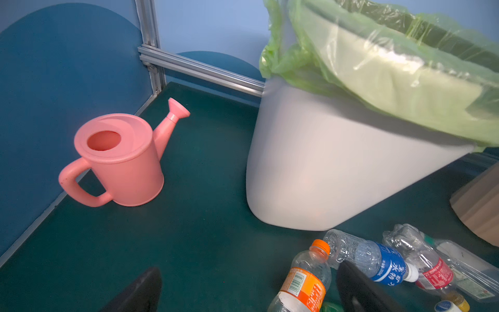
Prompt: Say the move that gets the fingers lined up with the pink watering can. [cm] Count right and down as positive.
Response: (-16.8, -0.9)

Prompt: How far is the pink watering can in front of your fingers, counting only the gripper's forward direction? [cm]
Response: 16.7

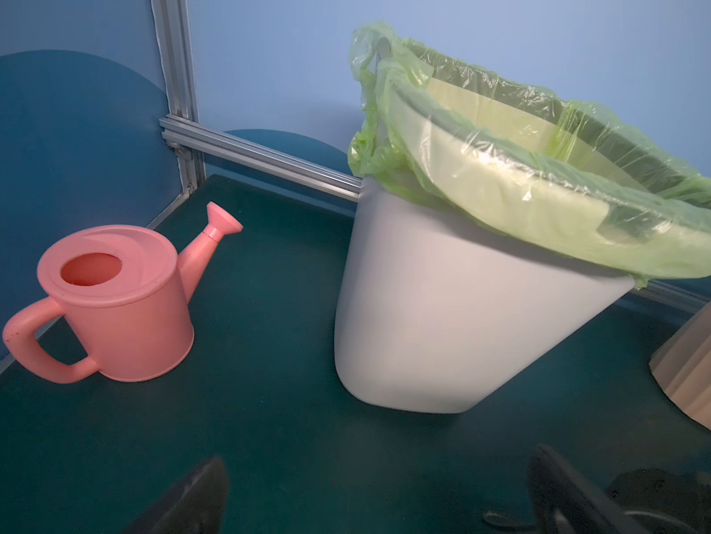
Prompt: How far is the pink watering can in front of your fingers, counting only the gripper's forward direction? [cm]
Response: 16.4

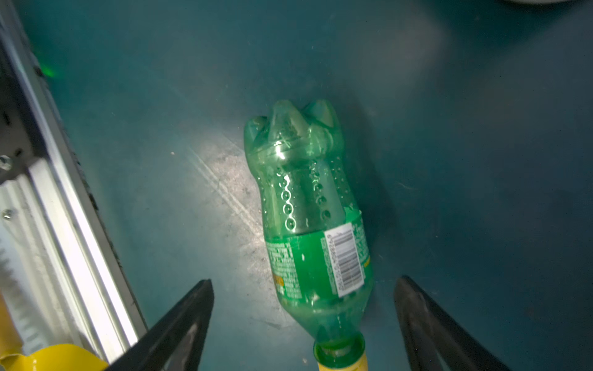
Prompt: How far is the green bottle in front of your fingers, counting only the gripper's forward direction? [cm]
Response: 1.9

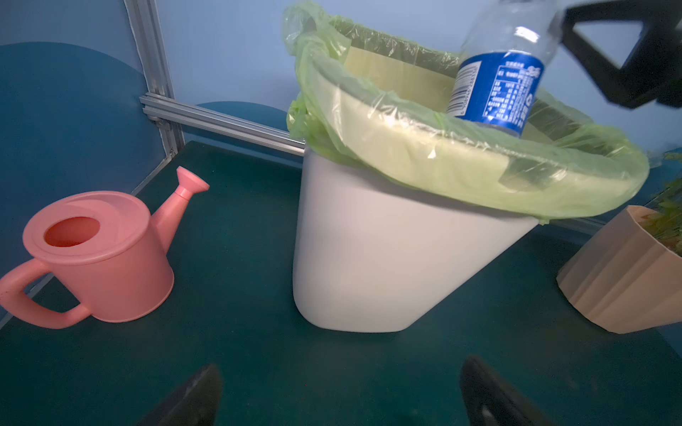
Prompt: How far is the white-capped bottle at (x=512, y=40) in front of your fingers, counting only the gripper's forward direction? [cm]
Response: 13.2

